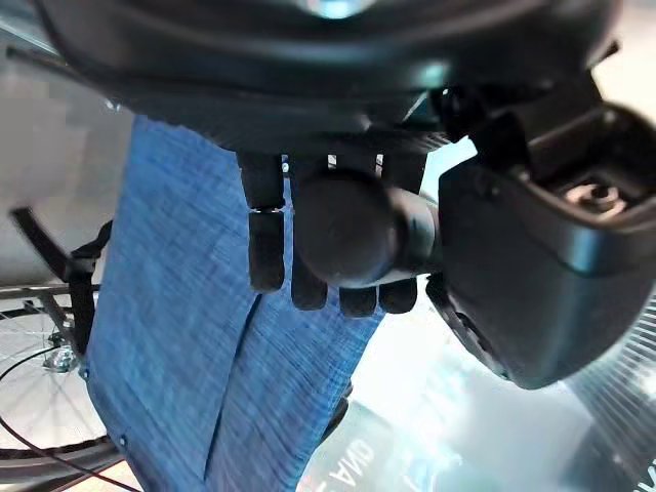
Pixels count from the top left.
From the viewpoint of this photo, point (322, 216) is 7.9cm away.
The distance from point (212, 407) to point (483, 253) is 36.5cm.
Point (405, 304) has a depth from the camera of 13.2cm.
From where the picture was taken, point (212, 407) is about 34.3cm away.
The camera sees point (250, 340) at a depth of 31.3cm.
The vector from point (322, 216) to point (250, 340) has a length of 26.8cm.
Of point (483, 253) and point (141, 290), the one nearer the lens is point (483, 253).
